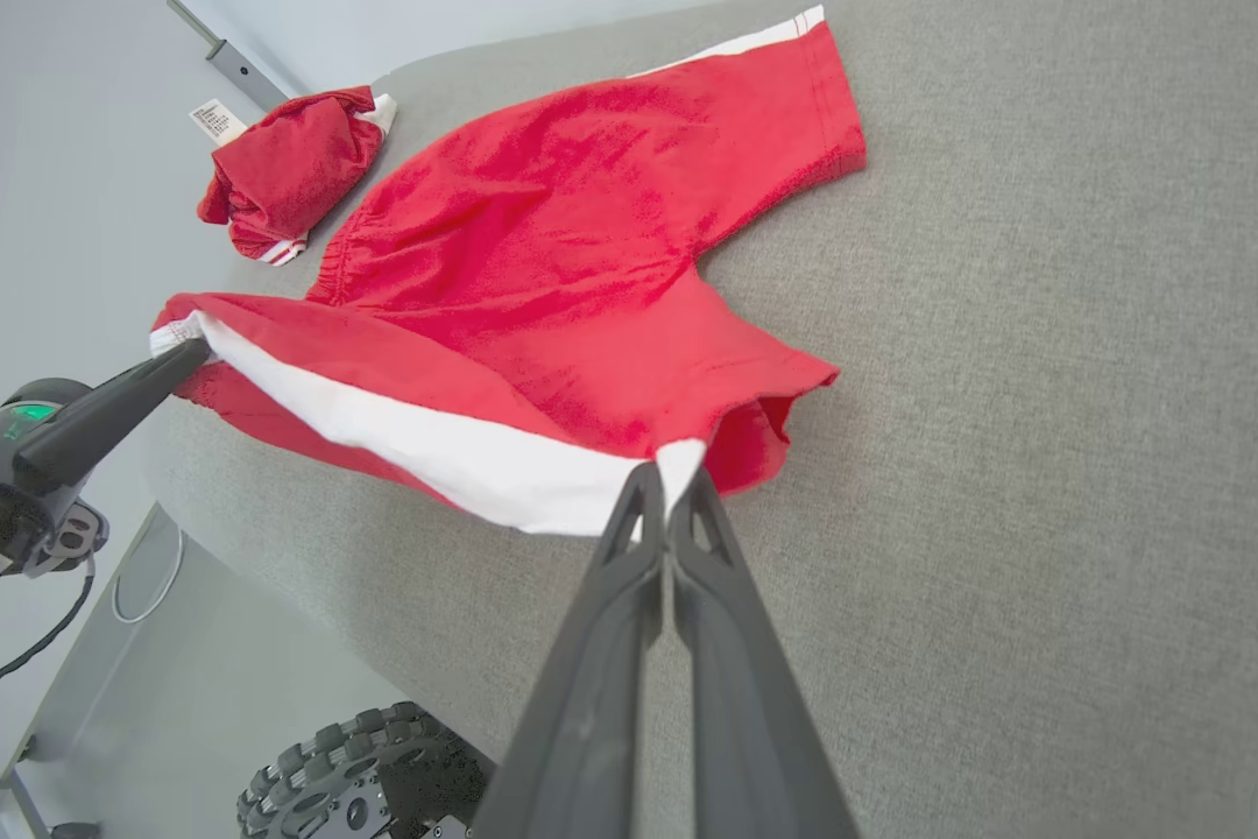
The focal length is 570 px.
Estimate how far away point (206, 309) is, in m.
0.23
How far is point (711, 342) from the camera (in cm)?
23.5
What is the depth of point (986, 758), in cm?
17.1
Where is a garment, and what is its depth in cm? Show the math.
Location: (292, 164)
Opposite edges: (229, 236), (349, 88)
Apparent size = √((349 - 229)² + (236 - 88)²) = 191 px
Actual size ≈ 14.8 cm
Distance = focal length · actual size / apparent size = 570 · 14.8 / 191 = 44.2 cm
